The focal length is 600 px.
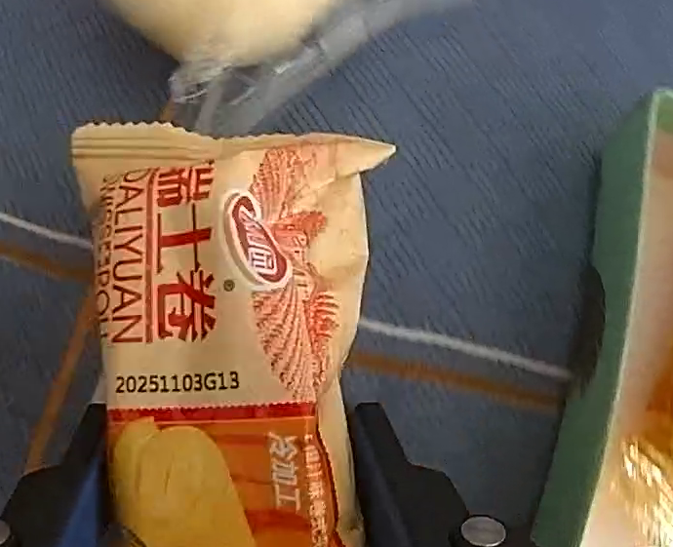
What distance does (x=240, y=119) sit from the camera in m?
0.143

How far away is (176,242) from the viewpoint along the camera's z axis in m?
0.093

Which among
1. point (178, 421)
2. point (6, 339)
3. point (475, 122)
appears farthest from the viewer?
point (475, 122)

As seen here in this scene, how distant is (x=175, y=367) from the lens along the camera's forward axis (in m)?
0.091

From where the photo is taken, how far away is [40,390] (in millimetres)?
120

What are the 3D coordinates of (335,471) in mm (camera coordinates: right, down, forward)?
(0, 32, 94)

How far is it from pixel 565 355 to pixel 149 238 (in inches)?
3.84

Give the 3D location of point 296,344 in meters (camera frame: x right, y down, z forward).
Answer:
(-0.006, 0.011, 0.094)

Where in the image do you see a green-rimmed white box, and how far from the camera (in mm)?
(608,277), 125 mm

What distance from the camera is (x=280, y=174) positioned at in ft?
0.323

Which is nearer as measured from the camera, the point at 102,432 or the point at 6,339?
the point at 102,432

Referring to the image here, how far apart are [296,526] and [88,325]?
6.8 cm

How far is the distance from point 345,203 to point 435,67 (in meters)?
0.069

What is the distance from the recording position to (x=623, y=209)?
0.410 ft

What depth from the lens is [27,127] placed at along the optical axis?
13.8cm

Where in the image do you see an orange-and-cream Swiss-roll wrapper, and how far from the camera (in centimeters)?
(227,335), 9.2 centimeters

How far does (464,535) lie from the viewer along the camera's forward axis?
78 millimetres

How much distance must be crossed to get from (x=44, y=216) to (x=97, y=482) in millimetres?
73

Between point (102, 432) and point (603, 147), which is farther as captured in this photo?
point (603, 147)
